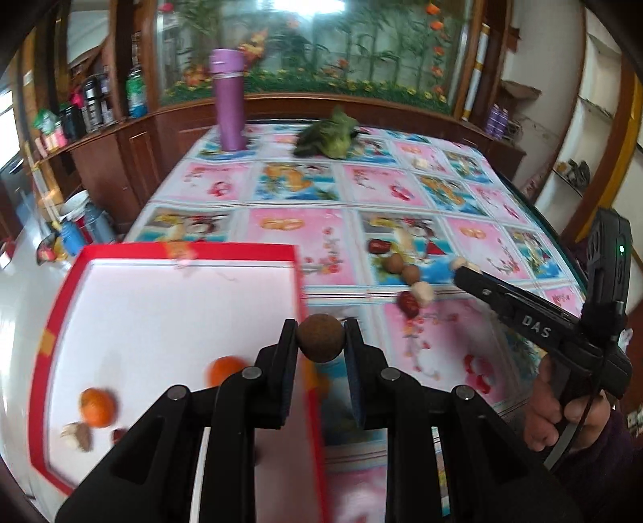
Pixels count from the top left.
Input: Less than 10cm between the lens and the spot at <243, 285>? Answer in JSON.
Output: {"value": false}
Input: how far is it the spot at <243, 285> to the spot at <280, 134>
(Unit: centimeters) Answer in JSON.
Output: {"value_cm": 44.3}
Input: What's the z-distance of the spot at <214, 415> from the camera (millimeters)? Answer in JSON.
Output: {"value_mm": 54}
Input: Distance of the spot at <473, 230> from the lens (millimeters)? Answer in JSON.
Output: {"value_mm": 339}
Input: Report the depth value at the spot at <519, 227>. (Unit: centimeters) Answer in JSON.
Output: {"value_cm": 37.7}
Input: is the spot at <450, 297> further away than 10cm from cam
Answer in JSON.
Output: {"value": true}
